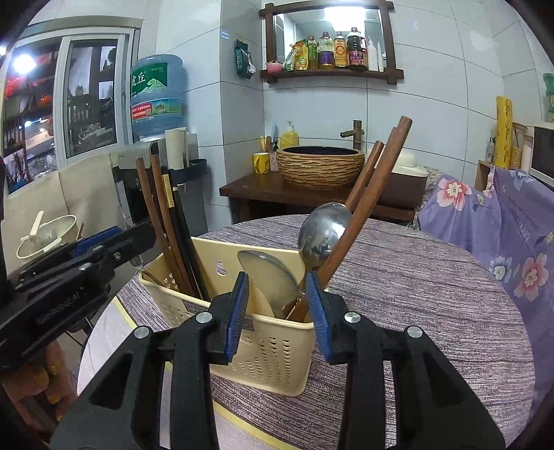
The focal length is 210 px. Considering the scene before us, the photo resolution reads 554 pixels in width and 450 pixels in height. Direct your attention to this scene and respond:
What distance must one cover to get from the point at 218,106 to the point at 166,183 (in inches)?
31.62

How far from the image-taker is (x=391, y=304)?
285 millimetres

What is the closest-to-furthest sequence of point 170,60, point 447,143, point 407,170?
1. point 407,170
2. point 170,60
3. point 447,143

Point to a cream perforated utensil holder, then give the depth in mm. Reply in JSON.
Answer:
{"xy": [270, 345], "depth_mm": 126}

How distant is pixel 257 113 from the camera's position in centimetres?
106.8

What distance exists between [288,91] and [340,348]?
1241 mm

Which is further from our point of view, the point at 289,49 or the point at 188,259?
the point at 289,49

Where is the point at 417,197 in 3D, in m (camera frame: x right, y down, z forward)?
(0.464, -0.087, 0.598)

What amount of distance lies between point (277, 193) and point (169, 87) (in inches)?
26.42

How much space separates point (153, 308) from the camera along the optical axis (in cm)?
29.0

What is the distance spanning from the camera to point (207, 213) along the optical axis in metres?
1.085

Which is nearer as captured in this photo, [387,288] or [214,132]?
[387,288]

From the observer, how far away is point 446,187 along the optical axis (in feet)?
1.828

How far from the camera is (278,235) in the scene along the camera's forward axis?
0.498 metres

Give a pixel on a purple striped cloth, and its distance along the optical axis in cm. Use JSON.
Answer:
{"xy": [432, 294], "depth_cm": 28.4}

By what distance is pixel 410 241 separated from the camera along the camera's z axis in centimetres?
43.8

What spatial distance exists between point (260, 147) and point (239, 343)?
1.167 meters

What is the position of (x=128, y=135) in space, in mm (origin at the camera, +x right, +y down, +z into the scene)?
(-804, -472, 867)

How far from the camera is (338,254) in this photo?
0.119 meters
